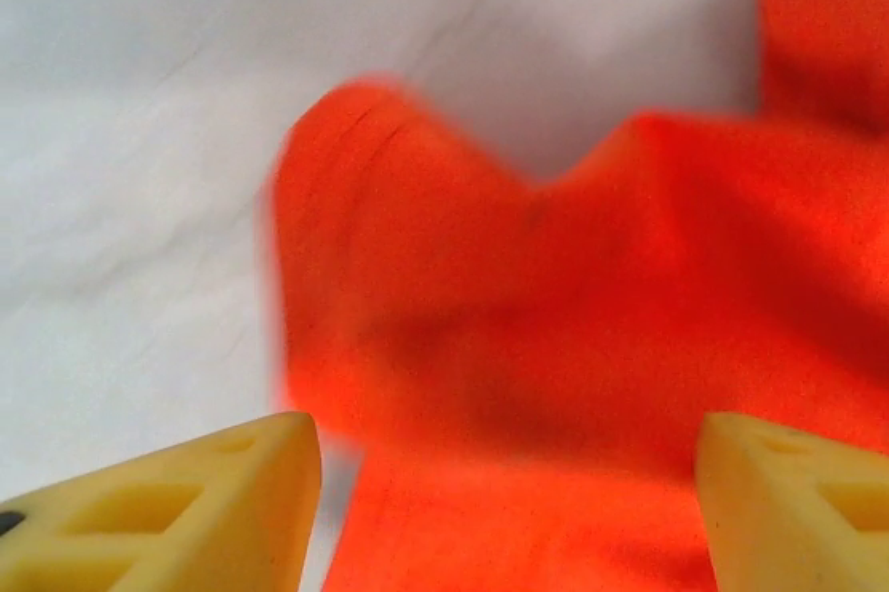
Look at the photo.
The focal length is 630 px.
1. Advance the TCP 3 cm along its approach direction: would it remain short of the cloth @ (528, 528)?
A: No
B: Yes
B
2. Estimate the left/right move needed to align the gripper with the cloth @ (528, 528). [centimeters]
right by 0.7 cm
3. How much should the hand move up or down, in its own frame, to line up with the cloth @ (528, 528)?
A: up by 8.4 cm
B: down by 8.4 cm
B
